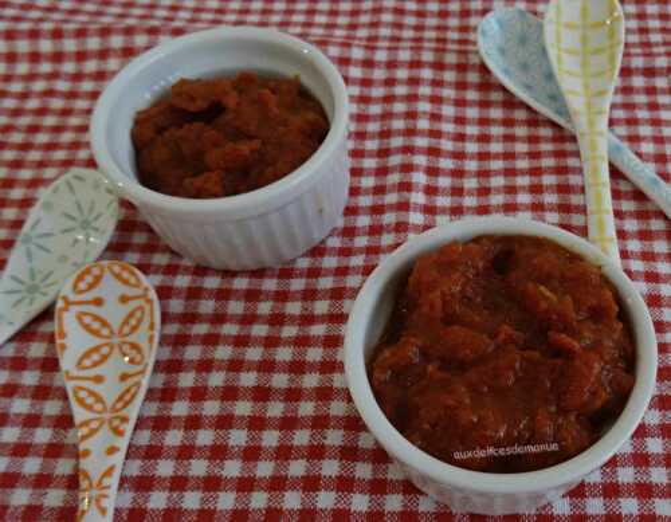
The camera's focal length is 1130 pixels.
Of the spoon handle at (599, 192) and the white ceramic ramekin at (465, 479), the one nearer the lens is the white ceramic ramekin.
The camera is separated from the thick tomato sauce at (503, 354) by 31.0cm.
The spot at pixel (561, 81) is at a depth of 41.8cm.
